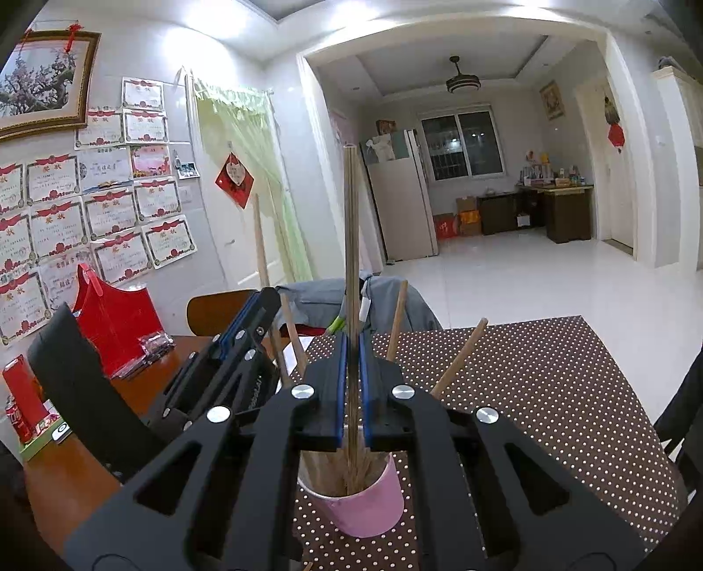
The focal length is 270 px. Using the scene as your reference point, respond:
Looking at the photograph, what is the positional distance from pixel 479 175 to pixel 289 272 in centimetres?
358.1

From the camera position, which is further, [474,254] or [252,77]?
[474,254]

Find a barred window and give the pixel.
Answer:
(462, 143)

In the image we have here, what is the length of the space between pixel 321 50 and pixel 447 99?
273.4cm

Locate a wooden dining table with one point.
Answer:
(145, 395)

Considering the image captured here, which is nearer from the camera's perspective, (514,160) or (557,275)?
(557,275)

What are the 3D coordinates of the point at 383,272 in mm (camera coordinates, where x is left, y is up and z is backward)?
(-442, 33, -3851)

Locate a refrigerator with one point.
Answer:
(400,198)

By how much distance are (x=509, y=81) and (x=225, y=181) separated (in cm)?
457.9

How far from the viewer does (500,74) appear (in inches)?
117.92

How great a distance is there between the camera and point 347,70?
9.328ft

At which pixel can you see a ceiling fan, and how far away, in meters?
(462, 81), 2.765 meters

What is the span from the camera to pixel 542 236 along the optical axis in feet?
10.869

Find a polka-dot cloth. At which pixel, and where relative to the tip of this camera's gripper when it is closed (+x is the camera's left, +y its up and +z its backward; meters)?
(549, 382), offset (-0.291, -0.124, -0.171)

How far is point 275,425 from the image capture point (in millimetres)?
65

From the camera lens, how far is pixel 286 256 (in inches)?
104.41

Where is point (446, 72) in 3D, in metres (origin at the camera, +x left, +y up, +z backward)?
(-1.444, 3.083, -3.139)

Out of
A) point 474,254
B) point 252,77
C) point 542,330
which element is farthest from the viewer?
point 474,254

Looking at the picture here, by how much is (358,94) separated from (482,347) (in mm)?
4447

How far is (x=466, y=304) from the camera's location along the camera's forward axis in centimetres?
224.0

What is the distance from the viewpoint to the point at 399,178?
3884 mm

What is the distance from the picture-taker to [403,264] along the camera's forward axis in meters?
3.804
